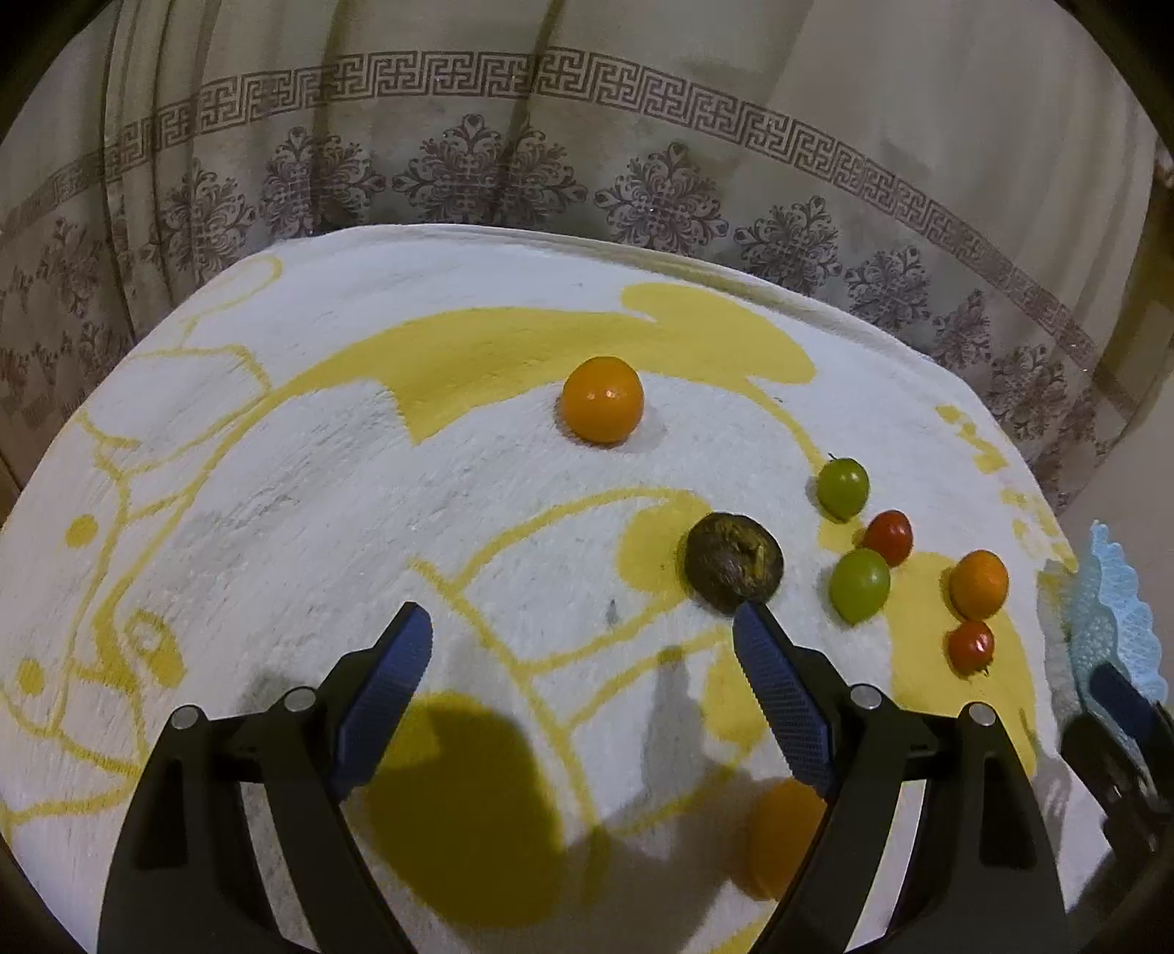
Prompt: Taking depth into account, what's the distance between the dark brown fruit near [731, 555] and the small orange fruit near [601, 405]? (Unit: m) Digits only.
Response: 0.083

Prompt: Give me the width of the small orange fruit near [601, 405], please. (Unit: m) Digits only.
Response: 0.037

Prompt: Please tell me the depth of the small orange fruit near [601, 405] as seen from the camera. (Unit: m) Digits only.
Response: 0.191

